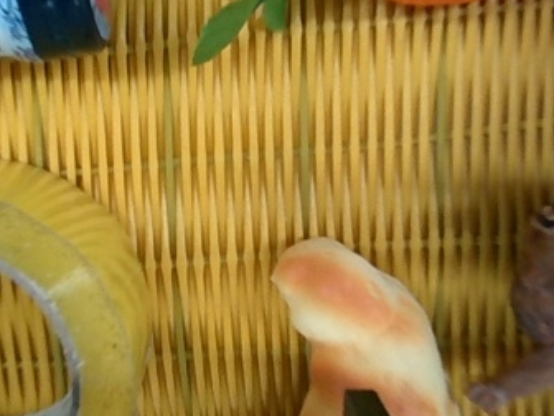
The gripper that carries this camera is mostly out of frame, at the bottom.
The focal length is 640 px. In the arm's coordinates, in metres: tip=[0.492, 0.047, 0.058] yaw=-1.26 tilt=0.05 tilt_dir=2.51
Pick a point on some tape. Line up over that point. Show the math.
Tape: pixel (93, 319)
Where the gripper would land: (176, 324)
Offset right in the image ≈ -0.019 m
Offset up in the image ≈ 0.021 m
Image right, in the arm's axes = (cos(yaw), sin(yaw)) = (cos(-1.26), sin(-1.26)) = (0.306, -0.952)
Image up, in the arm's axes = (-sin(yaw), cos(yaw)) = (0.952, 0.306)
Move = offset right × image right + offset up × image up = -0.019 × (0.306, -0.952) + 0.021 × (0.952, 0.306) = (0.014, 0.025) m
Target = tip + move = (0.492, 0.047) + (0.014, 0.025) = (0.506, 0.072) m
Length of the move = √(0.014² + 0.025²) = 0.029 m
Lined up before the move (within 0.02 m)? 0.029 ≥ 0.02, so no
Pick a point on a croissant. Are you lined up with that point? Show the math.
Croissant: pixel (373, 342)
Where the gripper would land: (176, 324)
Offset right in the image ≈ 0.059 m
Offset up in the image ≈ 0.005 m, after correcting for the viewing angle (in raw pixels, the point is below the landing spot)
Image right, in the arm's axes = (cos(yaw), sin(yaw)) = (cos(-1.26), sin(-1.26)) = (0.306, -0.952)
Image up, in the arm's axes = (-sin(yaw), cos(yaw)) = (0.952, 0.306)
Move = offset right × image right + offset up × image up = 0.059 × (0.306, -0.952) + 0.005 × (0.952, 0.306) = (0.023, -0.055) m
Target = tip + move = (0.492, 0.047) + (0.023, -0.055) = (0.515, -0.008) m
Length of the move = √(0.023² + (-0.055)²) = 0.060 m
Lined up (within 0.02 m)? 0.060 ≥ 0.02, so no
